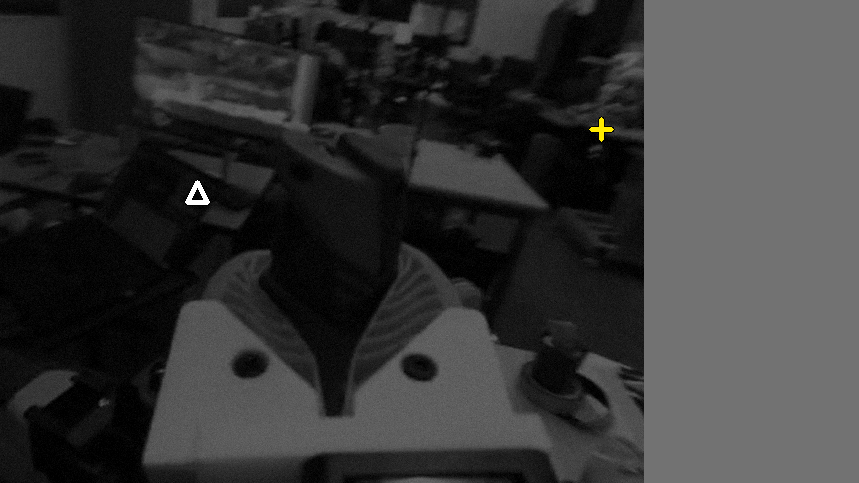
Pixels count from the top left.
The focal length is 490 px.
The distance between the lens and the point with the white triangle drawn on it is 1.07m.
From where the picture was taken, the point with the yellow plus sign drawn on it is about 4.72m away.
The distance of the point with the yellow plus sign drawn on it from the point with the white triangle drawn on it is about 4.79m.
